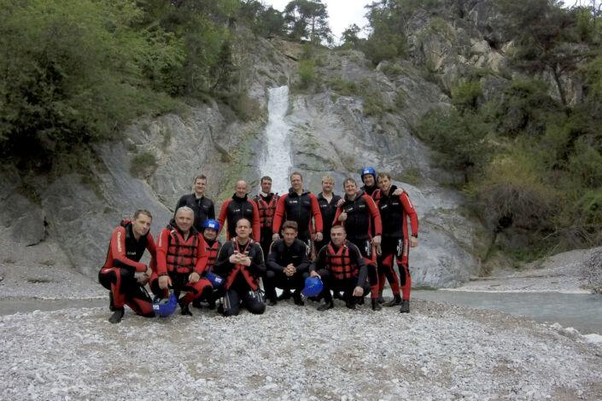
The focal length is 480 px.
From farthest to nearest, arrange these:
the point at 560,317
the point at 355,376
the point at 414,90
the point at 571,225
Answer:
the point at 414,90, the point at 571,225, the point at 560,317, the point at 355,376

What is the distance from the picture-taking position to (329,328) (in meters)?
6.81

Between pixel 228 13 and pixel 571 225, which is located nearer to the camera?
pixel 571 225

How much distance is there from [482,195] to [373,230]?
1684cm

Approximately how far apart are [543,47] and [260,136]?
16.9 metres

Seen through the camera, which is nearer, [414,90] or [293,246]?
[293,246]

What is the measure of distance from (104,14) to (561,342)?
18.8 m

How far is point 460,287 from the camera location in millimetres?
18141

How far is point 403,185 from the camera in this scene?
81.7ft

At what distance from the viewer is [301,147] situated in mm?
26391

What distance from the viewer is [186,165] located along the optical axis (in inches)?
856

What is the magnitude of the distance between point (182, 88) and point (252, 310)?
63.1ft

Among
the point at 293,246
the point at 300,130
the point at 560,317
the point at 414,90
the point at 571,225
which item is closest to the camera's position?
the point at 293,246

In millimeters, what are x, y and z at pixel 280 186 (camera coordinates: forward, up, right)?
(22828, 665, -967)

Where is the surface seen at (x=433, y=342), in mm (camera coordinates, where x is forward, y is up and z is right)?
(6375, -1874, 1745)

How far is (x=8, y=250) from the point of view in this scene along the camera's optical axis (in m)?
14.1

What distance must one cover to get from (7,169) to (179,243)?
38.4 feet

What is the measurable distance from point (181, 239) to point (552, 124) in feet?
85.4

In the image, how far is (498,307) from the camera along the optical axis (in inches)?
468

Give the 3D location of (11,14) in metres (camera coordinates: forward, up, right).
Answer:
(14.08, 5.41, -8.43)

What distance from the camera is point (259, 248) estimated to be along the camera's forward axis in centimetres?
796

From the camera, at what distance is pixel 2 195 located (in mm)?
15234

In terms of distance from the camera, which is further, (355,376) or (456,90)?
(456,90)
